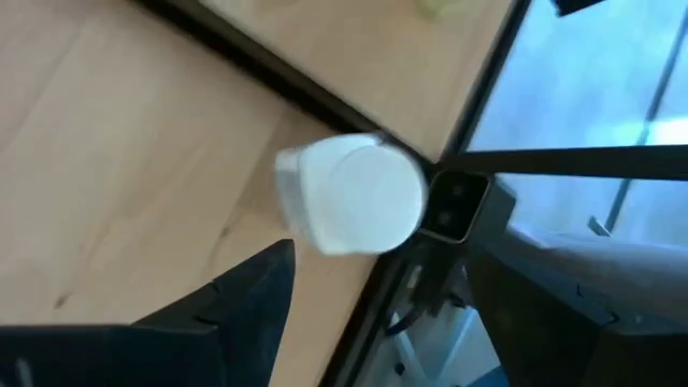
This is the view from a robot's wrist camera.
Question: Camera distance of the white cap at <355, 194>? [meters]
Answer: 0.132 meters

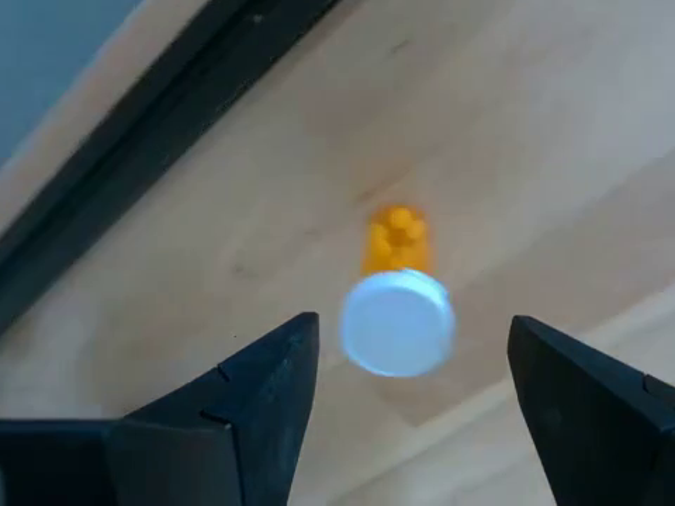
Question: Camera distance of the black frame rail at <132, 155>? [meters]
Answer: 0.159 meters

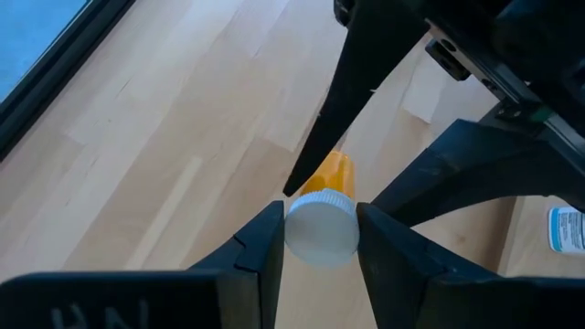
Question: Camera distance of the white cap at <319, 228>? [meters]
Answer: 0.103 meters

